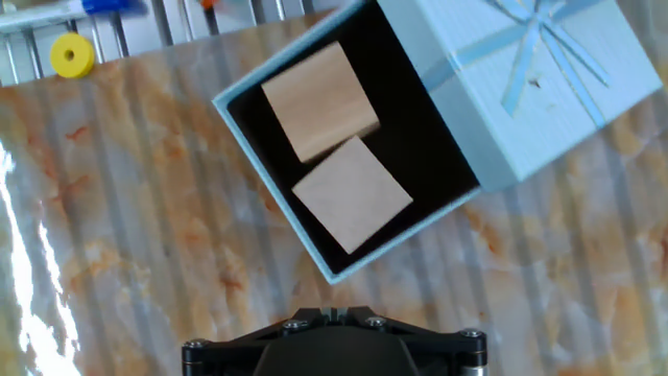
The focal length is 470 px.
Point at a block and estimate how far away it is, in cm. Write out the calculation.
Position in the image: (351, 193)
Opposite edges: (323, 162), (380, 227)
Apparent size = √((380 − 323)² + (227 − 162)²) = 86 px
True size ≈ 5.8 cm
Distance = focal length × true size / apparent size = 470 × 5.8 / 86 = 31.7 cm
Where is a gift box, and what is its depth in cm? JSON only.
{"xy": [497, 78], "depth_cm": 27.5}
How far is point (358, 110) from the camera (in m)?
0.313
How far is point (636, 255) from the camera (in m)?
0.355
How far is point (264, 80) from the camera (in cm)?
32.2
